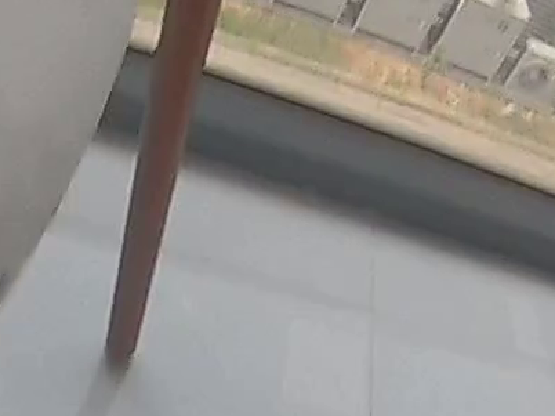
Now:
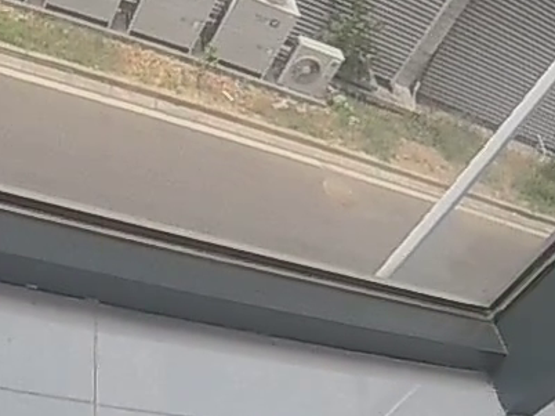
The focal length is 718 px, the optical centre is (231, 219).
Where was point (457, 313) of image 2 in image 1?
out of view
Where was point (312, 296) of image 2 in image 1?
out of view
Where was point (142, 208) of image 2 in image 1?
[425, 133]
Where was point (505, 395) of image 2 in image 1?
out of view
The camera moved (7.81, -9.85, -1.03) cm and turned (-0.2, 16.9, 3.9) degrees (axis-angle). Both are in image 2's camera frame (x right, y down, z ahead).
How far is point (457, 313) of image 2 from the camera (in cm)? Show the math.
In image 1: out of view, so can't triangulate
Estimated depth ≈ 102.8 cm
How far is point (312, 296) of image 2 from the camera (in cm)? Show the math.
In image 1: out of view, so can't triangulate
Estimated depth ≈ 91.4 cm
